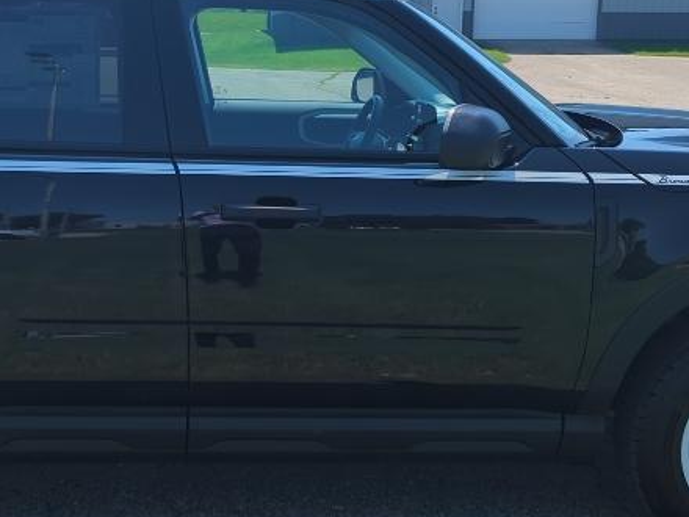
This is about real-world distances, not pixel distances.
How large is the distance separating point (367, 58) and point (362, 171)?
1.53 ft

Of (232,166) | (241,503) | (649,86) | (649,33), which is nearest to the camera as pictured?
(232,166)

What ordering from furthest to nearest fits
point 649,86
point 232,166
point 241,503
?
point 649,86 > point 241,503 > point 232,166

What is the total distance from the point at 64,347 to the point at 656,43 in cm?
3528

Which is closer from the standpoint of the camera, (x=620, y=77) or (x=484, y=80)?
(x=484, y=80)

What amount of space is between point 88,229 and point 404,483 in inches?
67.4

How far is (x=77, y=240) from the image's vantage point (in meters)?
3.34

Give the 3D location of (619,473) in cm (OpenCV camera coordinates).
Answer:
(90, 70, 378)

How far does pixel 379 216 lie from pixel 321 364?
1.63 ft

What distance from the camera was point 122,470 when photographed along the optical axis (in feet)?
14.2

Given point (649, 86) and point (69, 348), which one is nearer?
point (69, 348)

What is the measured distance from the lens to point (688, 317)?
146 inches

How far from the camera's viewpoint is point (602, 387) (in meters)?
3.63

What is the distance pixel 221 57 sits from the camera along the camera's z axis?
3.69 metres

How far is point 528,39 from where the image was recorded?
36195 mm

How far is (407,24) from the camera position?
3.59m

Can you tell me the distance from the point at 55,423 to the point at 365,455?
0.99 meters

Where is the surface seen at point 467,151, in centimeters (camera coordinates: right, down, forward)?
(36, -32, 333)

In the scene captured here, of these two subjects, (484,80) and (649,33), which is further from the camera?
(649,33)

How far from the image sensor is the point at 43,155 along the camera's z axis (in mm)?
3380

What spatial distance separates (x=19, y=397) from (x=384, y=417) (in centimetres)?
115

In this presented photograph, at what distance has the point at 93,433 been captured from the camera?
3490 millimetres

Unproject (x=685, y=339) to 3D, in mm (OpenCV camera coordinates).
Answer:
(1079, 253, 3663)
